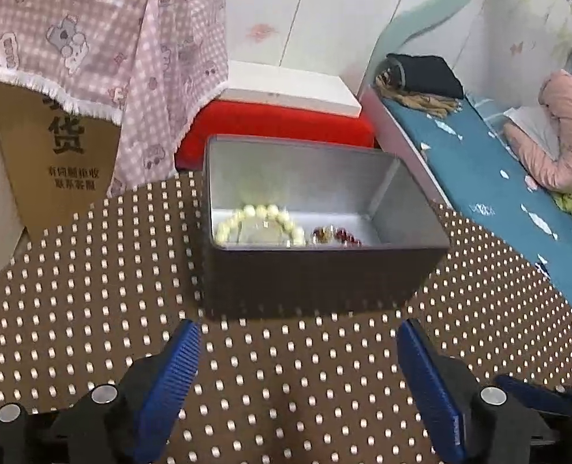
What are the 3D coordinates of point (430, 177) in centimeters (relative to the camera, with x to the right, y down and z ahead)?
(44.3, -17.0, 103.1)

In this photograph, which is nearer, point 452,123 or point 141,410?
point 141,410

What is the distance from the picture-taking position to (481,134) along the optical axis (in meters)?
1.342

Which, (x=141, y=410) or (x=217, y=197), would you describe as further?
(x=217, y=197)

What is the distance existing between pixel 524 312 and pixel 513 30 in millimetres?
1744

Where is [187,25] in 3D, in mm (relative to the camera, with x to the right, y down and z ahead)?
(-245, -502, 744)

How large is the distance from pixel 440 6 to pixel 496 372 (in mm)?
1557

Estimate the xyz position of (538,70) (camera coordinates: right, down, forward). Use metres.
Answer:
(1.376, -0.900, 1.457)

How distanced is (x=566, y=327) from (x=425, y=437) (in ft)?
0.712

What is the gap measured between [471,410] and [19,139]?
1.001 m

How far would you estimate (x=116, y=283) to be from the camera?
0.209 meters

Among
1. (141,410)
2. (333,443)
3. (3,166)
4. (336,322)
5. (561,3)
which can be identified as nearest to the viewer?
(141,410)

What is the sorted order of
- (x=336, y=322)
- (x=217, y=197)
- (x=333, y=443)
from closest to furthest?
(x=333, y=443)
(x=336, y=322)
(x=217, y=197)

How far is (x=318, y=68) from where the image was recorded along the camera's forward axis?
1.448 metres

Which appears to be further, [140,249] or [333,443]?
[140,249]

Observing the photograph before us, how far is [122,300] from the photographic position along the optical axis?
0.664 feet

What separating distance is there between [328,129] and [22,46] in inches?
40.78

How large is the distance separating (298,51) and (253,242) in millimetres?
1371

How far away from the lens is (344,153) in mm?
250

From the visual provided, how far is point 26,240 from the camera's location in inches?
37.74

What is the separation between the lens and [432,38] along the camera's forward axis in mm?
1348

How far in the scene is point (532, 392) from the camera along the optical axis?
158 millimetres

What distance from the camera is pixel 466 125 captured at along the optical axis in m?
1.346
